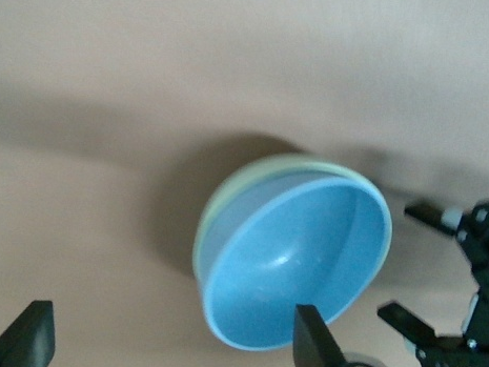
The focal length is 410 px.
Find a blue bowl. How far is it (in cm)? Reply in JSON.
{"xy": [297, 268], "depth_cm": 31.7}
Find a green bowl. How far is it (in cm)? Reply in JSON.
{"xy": [278, 164], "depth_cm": 25.5}
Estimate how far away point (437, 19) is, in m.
0.263
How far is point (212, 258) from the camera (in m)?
0.234
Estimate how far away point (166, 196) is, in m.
0.305
